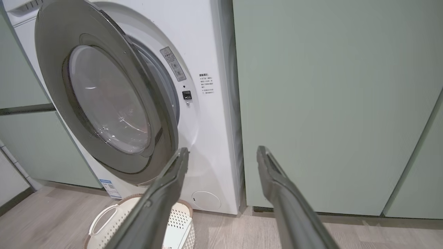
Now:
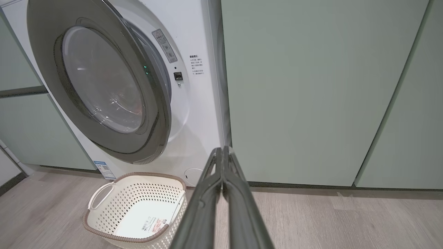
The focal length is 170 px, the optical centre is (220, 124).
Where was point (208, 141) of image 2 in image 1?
[218, 161]
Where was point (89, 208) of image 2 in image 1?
[90, 233]
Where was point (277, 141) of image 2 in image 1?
[295, 165]
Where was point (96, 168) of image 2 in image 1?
[102, 186]
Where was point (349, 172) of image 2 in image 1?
[378, 199]
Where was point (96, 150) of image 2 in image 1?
[101, 169]
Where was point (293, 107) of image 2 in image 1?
[313, 129]
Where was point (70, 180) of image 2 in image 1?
[76, 197]
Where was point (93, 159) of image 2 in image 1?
[99, 177]
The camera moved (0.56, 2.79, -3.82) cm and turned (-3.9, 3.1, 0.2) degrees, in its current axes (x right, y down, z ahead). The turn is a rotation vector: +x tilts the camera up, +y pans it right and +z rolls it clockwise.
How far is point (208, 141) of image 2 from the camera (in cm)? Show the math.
Same point in image 1: (218, 161)
Lens distortion: small
With the camera's turn undone = (218, 161) rotated by (3.9, -3.1, -0.2) degrees = (209, 149)
Shift in y = 149 - 141 = 8 px, too small to triangulate
Depth by eye ~ 55.3 cm
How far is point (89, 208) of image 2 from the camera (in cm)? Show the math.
Same point in image 1: (90, 233)
Lens distortion: too large to triangulate
Depth by eye ~ 51.2 cm
